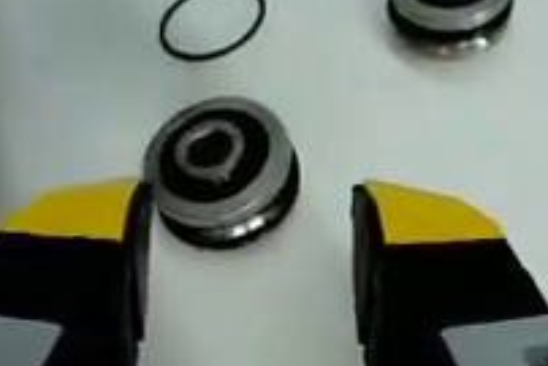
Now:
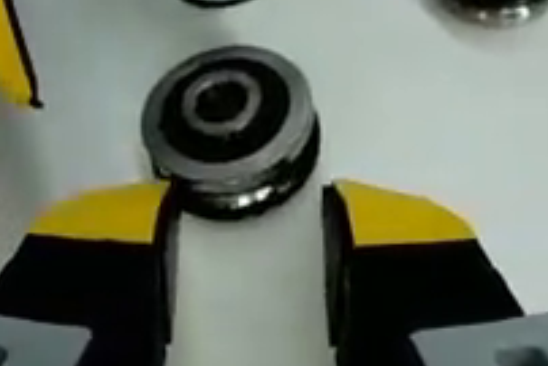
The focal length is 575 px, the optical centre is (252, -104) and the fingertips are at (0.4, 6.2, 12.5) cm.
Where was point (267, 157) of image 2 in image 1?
[253, 194]
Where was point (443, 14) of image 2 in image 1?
[405, 53]
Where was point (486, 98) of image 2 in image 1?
[449, 124]
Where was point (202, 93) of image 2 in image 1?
[192, 143]
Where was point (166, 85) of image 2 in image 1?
[161, 138]
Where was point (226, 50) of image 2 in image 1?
[211, 101]
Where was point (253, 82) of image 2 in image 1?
[237, 131]
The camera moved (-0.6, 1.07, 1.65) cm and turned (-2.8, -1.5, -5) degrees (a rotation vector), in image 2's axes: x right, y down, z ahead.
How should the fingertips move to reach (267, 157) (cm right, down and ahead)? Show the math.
In image 1: (253, 194)
Lens distortion: too large to triangulate
Depth by eye ~ 11.7 cm
Right of the camera ~ 0.3 cm
Down from the camera ~ 5.7 cm
From the fingertips = (right, down, depth) - fingertips = (0.3, 5.7, 11.7) - (0.4, 6.2, 12.5) = (-0.1, -0.5, -0.8) cm
Would the fingertips close on that exact spot? yes
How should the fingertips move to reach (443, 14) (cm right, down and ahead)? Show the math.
In image 1: (405, 53)
Lens distortion: large, but it has little effect on this depth
Without the rotation = (405, 53) rotated by (2.8, 1.5, 5) degrees = (406, 37)
Parallax in x = 406 - 443 = -37 px
Pixels from centre = 406 - 252 = 154 px
Depth = (focal length * move right - pixels from centre * move ahead) / parallax = (575 * (-0.6) - 154 * 1.65) / (-37) = (-345 - 254.1) / (-37) = -599.1 / (-37) = 16.2 cm
Right of the camera ~ 5.7 cm
Down from the camera ~ 3.5 cm
From the fingertips = (right, down, depth) - fingertips = (5.7, 3.5, 16.2) - (0.4, 6.2, 12.5) = (5.3, -2.7, 3.7) cm
Would the fingertips close on that exact spot? no
